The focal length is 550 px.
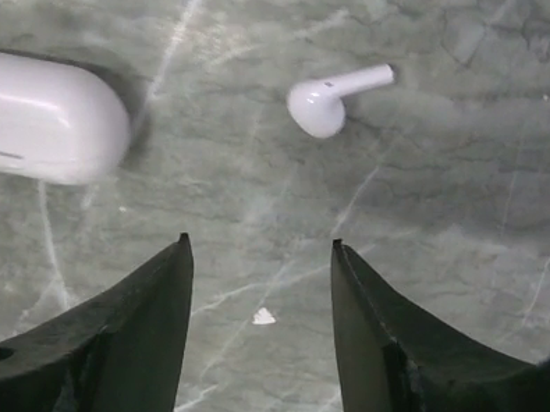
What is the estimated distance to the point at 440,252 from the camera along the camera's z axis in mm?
190

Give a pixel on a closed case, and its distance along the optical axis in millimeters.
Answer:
(25, 116), 163 millimeters

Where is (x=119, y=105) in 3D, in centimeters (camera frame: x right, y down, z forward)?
(-4.9, -3.2, 17.3)

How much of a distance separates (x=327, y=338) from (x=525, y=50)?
0.419 ft

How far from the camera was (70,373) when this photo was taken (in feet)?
0.223

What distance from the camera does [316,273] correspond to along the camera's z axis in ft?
0.668

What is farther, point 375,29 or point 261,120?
point 261,120

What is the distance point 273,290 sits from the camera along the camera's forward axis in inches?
8.31

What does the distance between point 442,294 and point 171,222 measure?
102 millimetres

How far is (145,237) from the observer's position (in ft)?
0.686

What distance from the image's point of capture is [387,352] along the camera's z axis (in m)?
0.076

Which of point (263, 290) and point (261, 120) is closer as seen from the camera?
point (261, 120)

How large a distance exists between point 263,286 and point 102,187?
0.232ft

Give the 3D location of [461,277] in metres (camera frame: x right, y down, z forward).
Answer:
(0.066, 0.025, 0.193)

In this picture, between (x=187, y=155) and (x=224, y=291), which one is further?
(x=224, y=291)

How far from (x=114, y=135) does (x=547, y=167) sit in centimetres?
13.5

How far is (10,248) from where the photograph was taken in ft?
0.737

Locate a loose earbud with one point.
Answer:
(322,103)

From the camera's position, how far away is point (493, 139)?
166 millimetres
